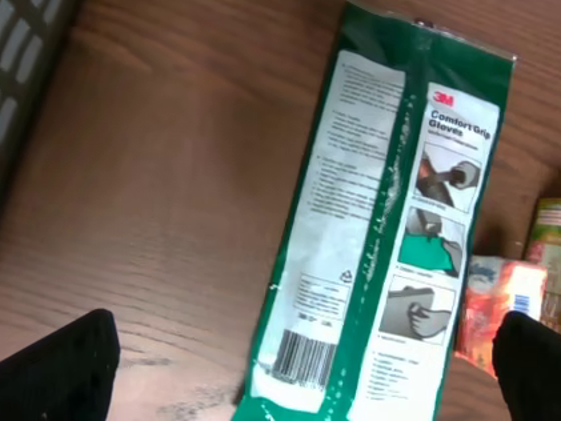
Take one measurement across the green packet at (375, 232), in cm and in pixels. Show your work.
True size ~ 13.2 cm
Opposite edges: (291, 210), (467, 257)
Size in pixels = sqrt((467 - 291)**2 + (257 - 210)**2) = 182 px
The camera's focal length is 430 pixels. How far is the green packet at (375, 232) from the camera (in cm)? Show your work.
Depth = focal length * true size / size in pixels = 430 * 13.2 / 182 = 31.2 cm
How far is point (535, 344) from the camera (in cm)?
8.0
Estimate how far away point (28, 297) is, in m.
0.270
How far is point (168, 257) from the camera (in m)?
0.286
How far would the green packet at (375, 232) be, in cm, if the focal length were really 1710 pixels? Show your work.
Depth = focal length * true size / size in pixels = 1710 * 13.2 / 182 = 124.0 cm
